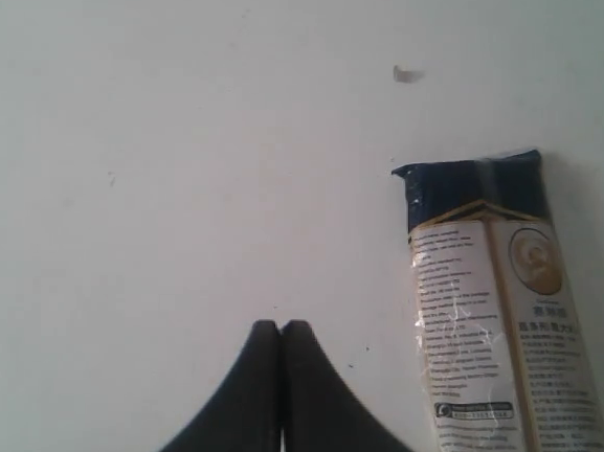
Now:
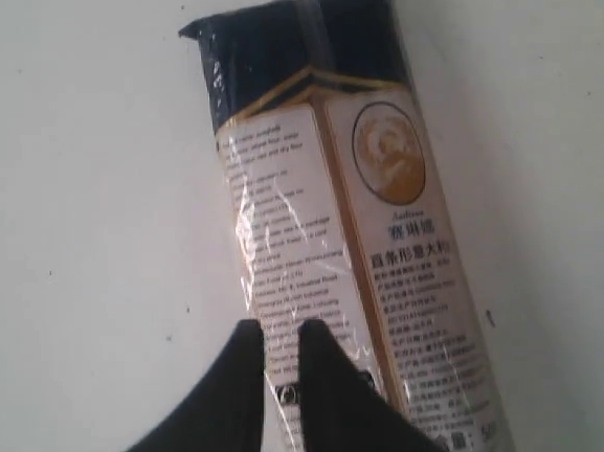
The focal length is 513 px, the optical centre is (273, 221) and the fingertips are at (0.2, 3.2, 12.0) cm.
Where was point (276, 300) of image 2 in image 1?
[442, 344]
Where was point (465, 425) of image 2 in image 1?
out of view
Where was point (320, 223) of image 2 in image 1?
[482, 295]
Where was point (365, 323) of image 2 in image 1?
[511, 367]
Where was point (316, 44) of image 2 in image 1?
[488, 187]
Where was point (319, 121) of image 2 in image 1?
[487, 232]
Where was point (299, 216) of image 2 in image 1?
[467, 288]
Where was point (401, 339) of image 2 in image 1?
[537, 382]
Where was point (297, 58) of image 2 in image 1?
[475, 193]
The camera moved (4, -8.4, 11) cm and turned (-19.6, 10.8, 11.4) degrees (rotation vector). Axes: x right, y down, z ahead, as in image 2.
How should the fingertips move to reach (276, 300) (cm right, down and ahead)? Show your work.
Match in image 1: (442, 344)
Lens distortion: small
Without the rotation = (442, 344) rotated by (19.6, -10.8, -11.4) degrees = (341, 141)
Shift in y = 141 - 300 = -159 px
Pixels from centre = 141 - 221 = -80 px
Depth = (focal length * move down - pixels from centre * move ahead) / shift = (513 * (-8.4) - (-80) * 11) / (-159) = (-4309.2 - (-880)) / (-159) = -3429.2 / (-159) = 21.6 cm
Right of the camera = (x - centre x) * depth / focal length = (276 - 273) * 21.6 / 513 = 0.1 cm
Down from the camera = (y - centre y) * depth / focal length = (300 - 221) * 21.6 / 513 = 3.3 cm
Offset = (right, down, depth) - fingertips = (0.1, 3.3, 21.6) - (0.2, 3.2, 12.0) = (-0.1, 0.1, 9.6) cm
Would closing now pinch that exact spot? no
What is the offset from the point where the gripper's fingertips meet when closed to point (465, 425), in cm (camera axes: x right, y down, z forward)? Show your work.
Match in image 1: out of view, so can't triangulate
Depth ≈ 19.4 cm
Right of the camera ≈ 7.1 cm
Down from the camera ≈ 7.6 cm
Offset = (right, down, depth) - fingertips = (7.1, 7.6, 19.4) - (0.2, 3.2, 12.0) = (6.9, 4.4, 7.4) cm
Would closing now pinch that exact spot? no
